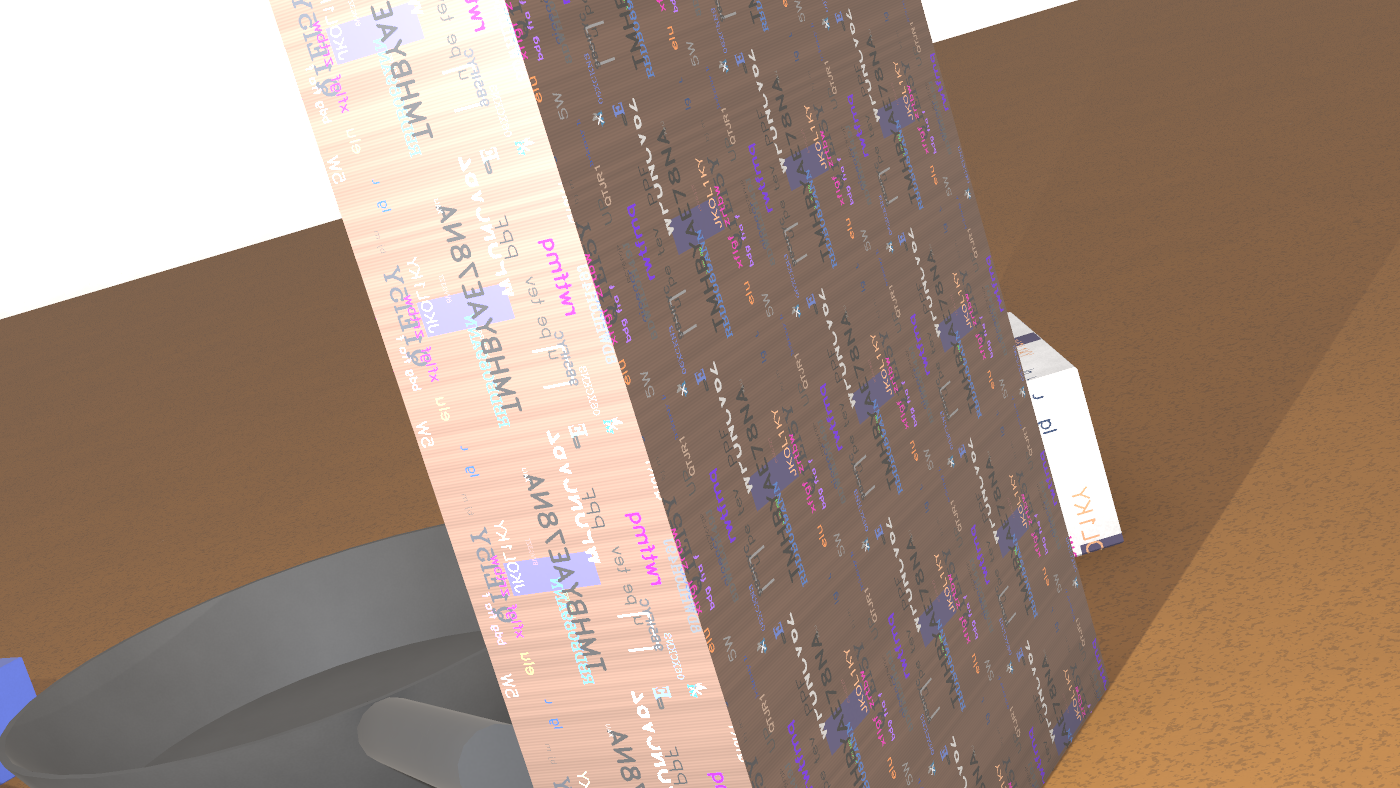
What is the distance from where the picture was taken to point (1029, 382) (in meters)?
0.758

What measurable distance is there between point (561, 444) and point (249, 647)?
19.27 inches

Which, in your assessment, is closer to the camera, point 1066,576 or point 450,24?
point 450,24

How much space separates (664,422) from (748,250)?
0.061m

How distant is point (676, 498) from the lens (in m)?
0.450

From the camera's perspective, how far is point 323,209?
3.534 metres

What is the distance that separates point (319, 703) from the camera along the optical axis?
0.861 meters

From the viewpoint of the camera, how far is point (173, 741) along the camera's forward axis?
867 mm

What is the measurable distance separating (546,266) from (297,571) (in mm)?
512

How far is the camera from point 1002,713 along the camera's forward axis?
0.575 metres

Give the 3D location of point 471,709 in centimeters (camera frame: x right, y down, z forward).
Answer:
(-7.7, 10.6, 72.4)

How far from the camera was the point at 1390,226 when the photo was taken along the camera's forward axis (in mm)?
1140

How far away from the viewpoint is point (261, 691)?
897mm

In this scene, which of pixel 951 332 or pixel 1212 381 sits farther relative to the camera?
pixel 1212 381

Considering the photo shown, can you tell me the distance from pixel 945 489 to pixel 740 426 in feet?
0.347

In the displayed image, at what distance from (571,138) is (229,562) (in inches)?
31.64

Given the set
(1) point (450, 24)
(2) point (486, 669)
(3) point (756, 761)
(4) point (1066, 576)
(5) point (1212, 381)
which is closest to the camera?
(1) point (450, 24)

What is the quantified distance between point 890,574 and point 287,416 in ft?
3.838

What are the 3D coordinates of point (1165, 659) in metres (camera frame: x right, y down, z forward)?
(0.142, 0.081, 0.654)

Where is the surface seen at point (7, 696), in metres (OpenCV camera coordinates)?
(-0.292, 0.128, 0.906)

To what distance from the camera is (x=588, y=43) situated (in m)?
0.449

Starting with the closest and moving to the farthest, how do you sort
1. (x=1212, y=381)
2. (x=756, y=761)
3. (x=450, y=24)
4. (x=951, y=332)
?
(x=450, y=24), (x=756, y=761), (x=951, y=332), (x=1212, y=381)

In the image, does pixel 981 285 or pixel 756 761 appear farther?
pixel 981 285
